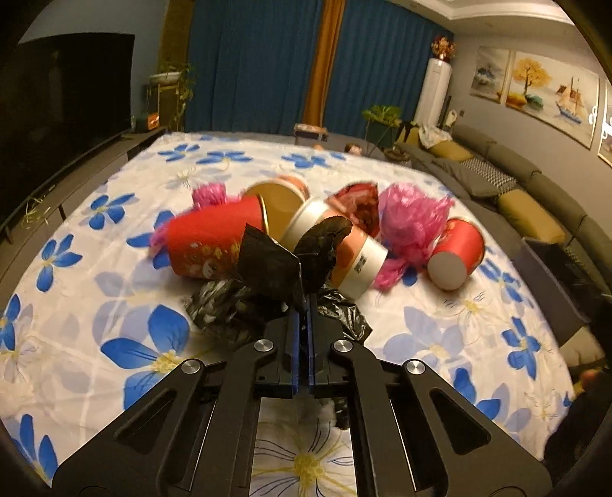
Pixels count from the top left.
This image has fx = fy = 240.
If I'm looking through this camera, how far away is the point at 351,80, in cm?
~248.8 cm
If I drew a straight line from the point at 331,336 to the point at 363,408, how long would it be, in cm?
~3.7 cm
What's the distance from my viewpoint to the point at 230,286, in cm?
~13.5 cm
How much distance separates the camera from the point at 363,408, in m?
~0.047 m
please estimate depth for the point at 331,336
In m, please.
~0.083 m
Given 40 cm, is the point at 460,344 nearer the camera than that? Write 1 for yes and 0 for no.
1
